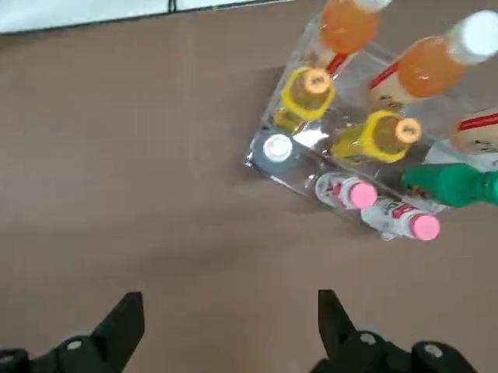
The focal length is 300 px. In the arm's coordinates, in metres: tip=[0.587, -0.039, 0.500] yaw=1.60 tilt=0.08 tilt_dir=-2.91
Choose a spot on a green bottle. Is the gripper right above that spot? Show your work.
Green bottle: pixel (455, 184)
Spot straight below the gripper: (250, 204)
Error right in the picture: about 0.290 m
Error up in the picture: about 0.047 m
Picture right, in the arm's axes = (cos(yaw), sin(yaw)) = (cos(1.60), sin(1.60)) = (-0.029, 1.000)
Picture up, in the arm's axes = (-sin(yaw), cos(yaw)) = (-1.000, -0.029)
Move = error right * picture right + error up * picture up = 0.290 * (-0.029, 1.000) + 0.047 * (-1.000, -0.029) = (-0.055, 0.289) m
Goal = tip + move = (0.587, -0.039) + (-0.055, 0.289) = (0.532, 0.250) m
Distance to move = sqrt((-0.055)^2 + 0.289^2) = 0.294 m
Lined up (within 0.02 m)? 0.294 >= 0.02, so no
